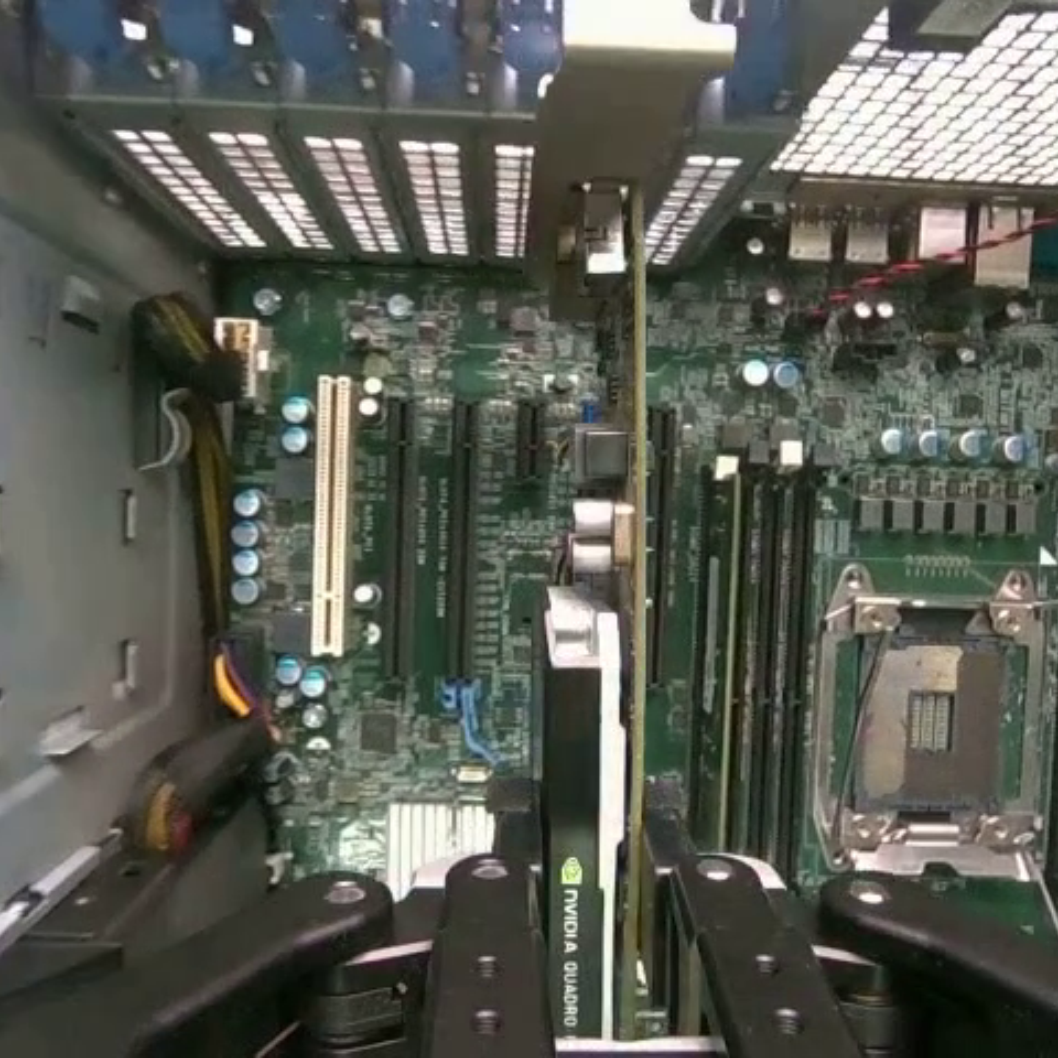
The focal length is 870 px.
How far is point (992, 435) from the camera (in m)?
0.29
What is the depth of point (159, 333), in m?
0.21
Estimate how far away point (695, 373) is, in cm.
28.3
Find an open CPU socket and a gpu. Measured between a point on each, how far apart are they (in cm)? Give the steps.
Open CPU socket: pixel (937, 717), depth ≈ 29.0 cm
Gpu: pixel (585, 761), depth ≈ 13.1 cm
Gap across the image ≈ 13.0 cm
Depth gap = 29.0 - 13.1 = 15.9 cm
Total distance = √(gap across the image² + depth gap²) = √(13.0² + 15.9²) = 20.5 cm
